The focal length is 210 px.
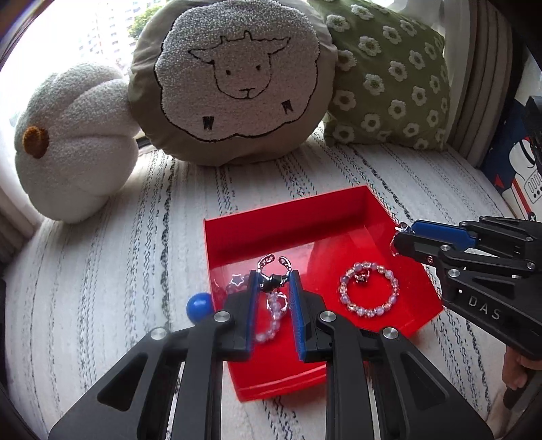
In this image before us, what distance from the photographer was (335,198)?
0.793ft

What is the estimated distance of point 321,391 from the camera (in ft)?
0.494

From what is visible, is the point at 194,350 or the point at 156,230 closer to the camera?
the point at 194,350

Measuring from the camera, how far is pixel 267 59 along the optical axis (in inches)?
8.71

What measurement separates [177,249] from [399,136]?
50.1 centimetres

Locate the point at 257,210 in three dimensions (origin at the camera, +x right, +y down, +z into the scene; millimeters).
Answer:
(-13, -16, 222)

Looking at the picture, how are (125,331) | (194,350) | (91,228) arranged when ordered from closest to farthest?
(194,350) → (125,331) → (91,228)

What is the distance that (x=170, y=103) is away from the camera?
23.8 centimetres

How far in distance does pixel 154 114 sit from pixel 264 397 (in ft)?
1.224

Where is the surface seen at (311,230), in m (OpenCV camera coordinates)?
(0.053, 0.007, 0.263)

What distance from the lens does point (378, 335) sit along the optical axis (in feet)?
0.218

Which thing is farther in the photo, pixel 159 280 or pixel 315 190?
pixel 315 190

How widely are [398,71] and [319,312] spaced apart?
456 mm

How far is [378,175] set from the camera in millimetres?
339

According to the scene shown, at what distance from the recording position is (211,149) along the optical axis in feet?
1.018

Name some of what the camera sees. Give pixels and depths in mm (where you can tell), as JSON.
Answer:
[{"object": "red tray", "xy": [288, 210], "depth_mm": 233}, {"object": "white pumpkin cushion", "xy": [75, 142]}, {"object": "blue ball", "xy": [200, 306], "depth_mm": 165}, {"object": "beaded bracelet", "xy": [369, 291]}, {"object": "sheep cushion", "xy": [234, 81], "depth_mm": 233}, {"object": "striped cover", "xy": [119, 271], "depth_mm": 235}]

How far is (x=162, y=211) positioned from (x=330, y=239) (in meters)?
0.256

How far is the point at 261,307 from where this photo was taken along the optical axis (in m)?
0.208
